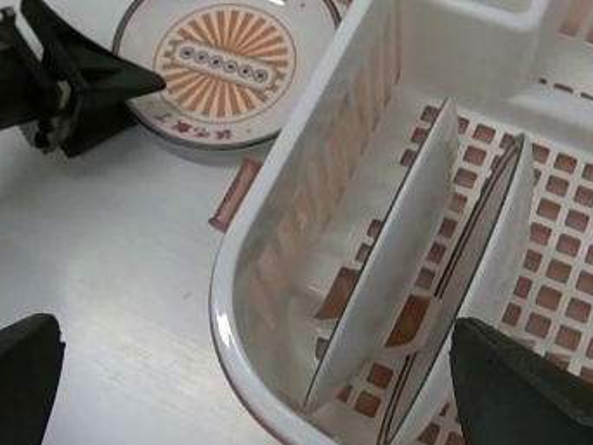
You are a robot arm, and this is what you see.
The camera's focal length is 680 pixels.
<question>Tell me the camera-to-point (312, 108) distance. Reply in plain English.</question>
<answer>Estimated at 38.3 cm.</answer>
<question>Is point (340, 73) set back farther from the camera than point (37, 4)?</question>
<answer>No</answer>
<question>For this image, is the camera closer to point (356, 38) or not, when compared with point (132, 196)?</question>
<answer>Yes</answer>
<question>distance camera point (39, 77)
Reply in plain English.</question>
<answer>47.7 cm.</answer>
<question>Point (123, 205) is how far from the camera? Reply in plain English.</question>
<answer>Its depth is about 54.8 cm.</answer>
